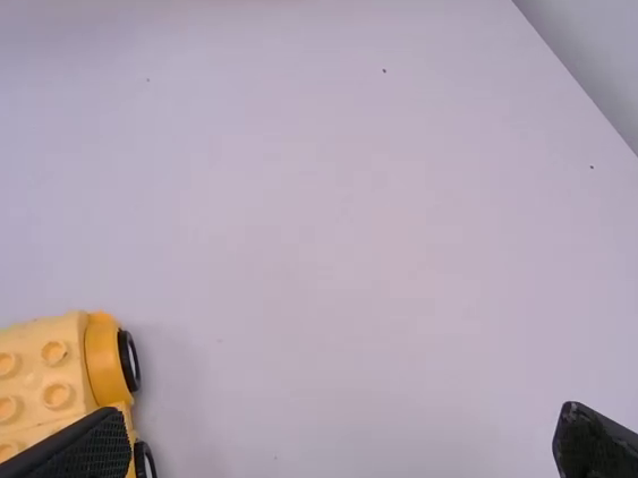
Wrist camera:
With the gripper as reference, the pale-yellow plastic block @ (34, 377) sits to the left.
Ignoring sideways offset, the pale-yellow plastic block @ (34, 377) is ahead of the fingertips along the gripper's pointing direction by 2 inches.
